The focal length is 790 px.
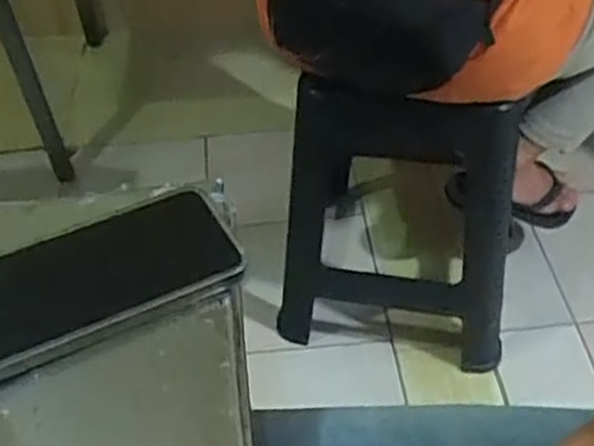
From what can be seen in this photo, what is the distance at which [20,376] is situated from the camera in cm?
40.4

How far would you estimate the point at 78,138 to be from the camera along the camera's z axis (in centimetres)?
170.6

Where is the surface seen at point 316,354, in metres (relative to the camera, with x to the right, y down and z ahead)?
(0.032, 0.214, 1.283)

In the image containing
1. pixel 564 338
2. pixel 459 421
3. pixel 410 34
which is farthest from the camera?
pixel 564 338

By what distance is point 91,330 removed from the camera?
414mm

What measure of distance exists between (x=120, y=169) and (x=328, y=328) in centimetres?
61.0

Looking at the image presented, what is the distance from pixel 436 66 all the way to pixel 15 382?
2.045ft

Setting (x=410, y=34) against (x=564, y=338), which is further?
(x=564, y=338)

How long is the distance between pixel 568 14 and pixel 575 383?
2.380 ft

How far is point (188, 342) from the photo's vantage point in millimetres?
423

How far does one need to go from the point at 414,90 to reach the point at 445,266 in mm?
586

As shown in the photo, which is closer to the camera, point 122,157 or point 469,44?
point 469,44

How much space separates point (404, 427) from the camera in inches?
19.42

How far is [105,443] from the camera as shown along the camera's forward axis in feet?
1.24

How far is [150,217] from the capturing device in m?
0.47

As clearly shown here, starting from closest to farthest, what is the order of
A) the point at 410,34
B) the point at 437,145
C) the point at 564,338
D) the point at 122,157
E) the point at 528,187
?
the point at 410,34, the point at 437,145, the point at 528,187, the point at 564,338, the point at 122,157

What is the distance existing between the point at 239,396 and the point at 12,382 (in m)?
0.12

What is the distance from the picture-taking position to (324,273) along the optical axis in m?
1.19

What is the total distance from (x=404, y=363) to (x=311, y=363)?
14.9 centimetres

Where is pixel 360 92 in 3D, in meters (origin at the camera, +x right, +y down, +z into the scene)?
(0.074, -0.151, 0.916)

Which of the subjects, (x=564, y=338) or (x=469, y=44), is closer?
(x=469, y=44)

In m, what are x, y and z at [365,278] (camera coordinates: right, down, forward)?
(0.100, 0.082, 1.166)

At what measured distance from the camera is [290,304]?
4.108ft
